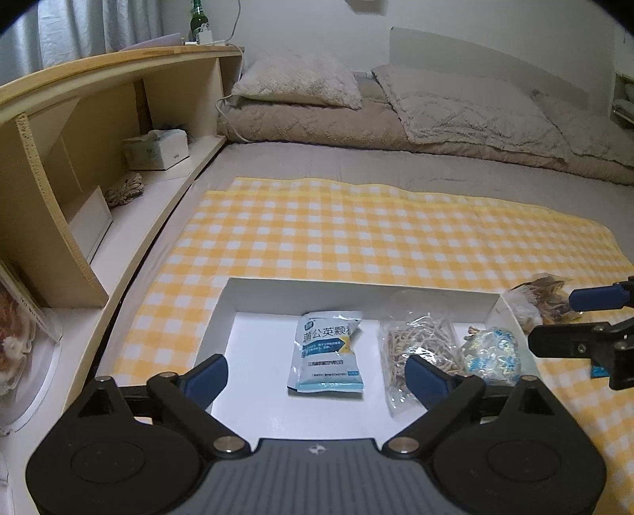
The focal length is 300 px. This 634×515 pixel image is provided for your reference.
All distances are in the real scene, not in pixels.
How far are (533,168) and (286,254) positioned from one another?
3.060 feet

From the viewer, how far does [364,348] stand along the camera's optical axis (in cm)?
30.1

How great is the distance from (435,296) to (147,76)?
3.127 ft

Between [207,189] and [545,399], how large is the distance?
23.77 inches

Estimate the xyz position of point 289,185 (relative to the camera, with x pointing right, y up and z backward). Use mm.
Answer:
(-54, 202, -557)

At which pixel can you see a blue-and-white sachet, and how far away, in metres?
(327,353), 0.271 metres

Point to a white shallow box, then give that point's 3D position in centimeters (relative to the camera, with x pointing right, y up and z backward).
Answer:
(357, 287), at (4.2, 0.1, -30.5)

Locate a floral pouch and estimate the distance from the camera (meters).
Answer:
[493, 355], 0.238 meters

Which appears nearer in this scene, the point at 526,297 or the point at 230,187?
the point at 526,297

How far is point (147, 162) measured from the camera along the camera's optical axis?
58.5cm

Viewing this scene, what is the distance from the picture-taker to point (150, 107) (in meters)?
0.682

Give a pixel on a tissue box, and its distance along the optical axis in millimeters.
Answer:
(157,149), 550 millimeters

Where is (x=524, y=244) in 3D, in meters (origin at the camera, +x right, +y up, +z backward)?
(0.394, 0.085, -0.456)

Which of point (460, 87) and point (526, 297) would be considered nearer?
point (526, 297)

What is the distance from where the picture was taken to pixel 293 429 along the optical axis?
233mm

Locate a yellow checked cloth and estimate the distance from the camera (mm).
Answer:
[377, 238], 457 mm

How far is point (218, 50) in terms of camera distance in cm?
59.2

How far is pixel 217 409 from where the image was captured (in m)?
0.241

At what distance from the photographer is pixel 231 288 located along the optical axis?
0.301m

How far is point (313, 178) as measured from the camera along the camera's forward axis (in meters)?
0.603

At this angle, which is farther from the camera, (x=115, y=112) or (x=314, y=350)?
(x=115, y=112)

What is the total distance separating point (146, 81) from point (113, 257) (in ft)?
2.194
